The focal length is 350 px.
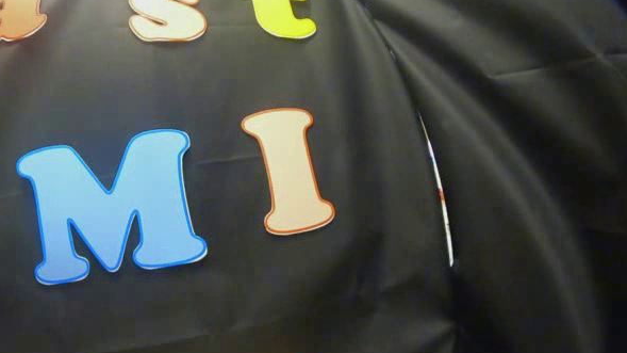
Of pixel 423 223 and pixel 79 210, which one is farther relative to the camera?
pixel 423 223

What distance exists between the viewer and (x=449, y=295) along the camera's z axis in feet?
2.488

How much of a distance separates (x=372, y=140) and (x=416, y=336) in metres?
0.534

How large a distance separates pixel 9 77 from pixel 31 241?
1.266ft

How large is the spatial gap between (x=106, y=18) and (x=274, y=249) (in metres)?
0.664

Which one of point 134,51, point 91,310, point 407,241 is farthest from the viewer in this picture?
point 407,241

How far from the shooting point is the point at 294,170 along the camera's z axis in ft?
2.267

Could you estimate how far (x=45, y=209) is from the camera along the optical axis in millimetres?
452

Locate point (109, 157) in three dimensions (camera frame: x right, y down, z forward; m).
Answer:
(-0.358, -0.050, 0.529)

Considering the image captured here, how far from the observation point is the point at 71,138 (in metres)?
0.498

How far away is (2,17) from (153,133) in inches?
19.94

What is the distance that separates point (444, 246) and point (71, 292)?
2.645 ft

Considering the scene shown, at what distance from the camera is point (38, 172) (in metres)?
0.456

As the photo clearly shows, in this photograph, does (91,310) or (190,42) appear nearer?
(91,310)

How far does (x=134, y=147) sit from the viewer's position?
0.554 m

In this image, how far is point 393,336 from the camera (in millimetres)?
737

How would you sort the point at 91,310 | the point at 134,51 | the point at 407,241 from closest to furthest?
1. the point at 91,310
2. the point at 134,51
3. the point at 407,241

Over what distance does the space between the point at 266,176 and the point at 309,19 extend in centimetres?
49.1

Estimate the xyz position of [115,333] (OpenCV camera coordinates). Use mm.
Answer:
(-348, 327, 482)

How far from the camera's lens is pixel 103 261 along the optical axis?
1.613 feet

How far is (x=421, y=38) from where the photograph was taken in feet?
2.433

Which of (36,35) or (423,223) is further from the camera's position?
(423,223)

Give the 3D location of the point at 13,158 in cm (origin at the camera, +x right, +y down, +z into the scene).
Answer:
(-52.1, -6.4, 43.4)
